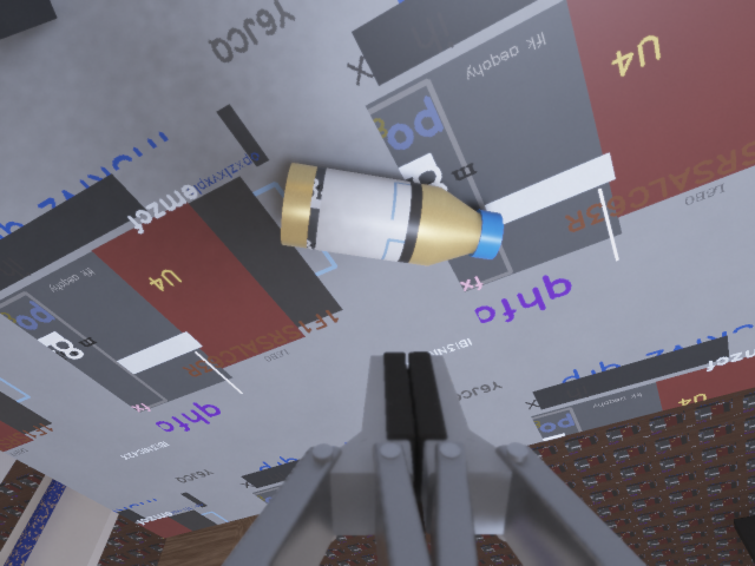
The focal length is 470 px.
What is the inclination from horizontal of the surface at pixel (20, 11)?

90°

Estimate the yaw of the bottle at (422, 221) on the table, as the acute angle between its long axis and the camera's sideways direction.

10°

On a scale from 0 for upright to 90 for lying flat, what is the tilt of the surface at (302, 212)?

67°

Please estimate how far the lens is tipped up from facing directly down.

39°

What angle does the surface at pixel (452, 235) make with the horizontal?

33°

